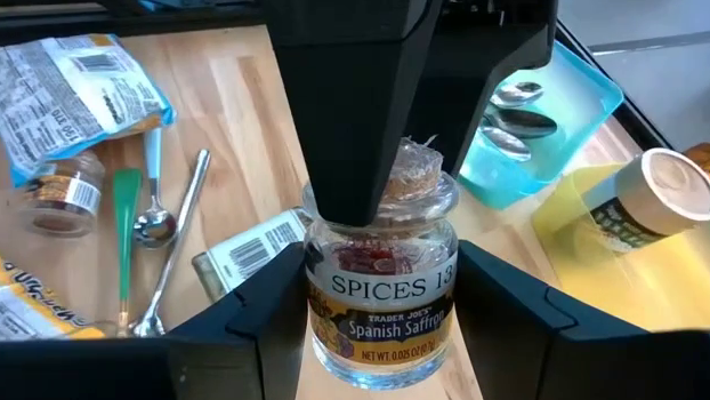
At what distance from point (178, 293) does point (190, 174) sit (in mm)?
99

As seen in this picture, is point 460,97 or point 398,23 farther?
point 460,97

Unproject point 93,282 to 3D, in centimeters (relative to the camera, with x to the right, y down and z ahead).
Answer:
(-17.9, 5.7, 25.1)

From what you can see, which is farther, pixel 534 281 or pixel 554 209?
pixel 554 209

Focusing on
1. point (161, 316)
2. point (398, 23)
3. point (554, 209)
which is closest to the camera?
point (398, 23)

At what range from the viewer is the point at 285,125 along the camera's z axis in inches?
13.81

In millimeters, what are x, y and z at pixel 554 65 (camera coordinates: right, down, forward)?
(227, -153, 423)

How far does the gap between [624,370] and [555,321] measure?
0.01 m

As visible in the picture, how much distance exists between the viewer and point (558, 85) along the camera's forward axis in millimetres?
423

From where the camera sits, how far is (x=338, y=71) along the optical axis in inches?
2.66

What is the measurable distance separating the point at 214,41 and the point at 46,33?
0.476ft

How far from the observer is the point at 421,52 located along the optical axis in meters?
0.07

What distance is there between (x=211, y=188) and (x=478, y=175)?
0.23 m

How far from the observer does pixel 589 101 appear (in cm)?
39.9

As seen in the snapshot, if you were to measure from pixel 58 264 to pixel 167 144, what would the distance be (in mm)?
120

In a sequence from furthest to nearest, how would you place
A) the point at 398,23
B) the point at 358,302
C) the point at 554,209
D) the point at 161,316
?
the point at 554,209 > the point at 161,316 > the point at 358,302 > the point at 398,23

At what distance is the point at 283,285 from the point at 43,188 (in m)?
0.25

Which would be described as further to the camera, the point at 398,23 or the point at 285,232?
the point at 285,232

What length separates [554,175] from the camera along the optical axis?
0.995 feet

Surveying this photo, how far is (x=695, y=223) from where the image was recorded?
9.58 inches

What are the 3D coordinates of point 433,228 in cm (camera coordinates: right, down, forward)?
(1.8, 0.6, 8.6)

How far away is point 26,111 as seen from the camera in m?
0.25

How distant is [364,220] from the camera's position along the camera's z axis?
7.5cm
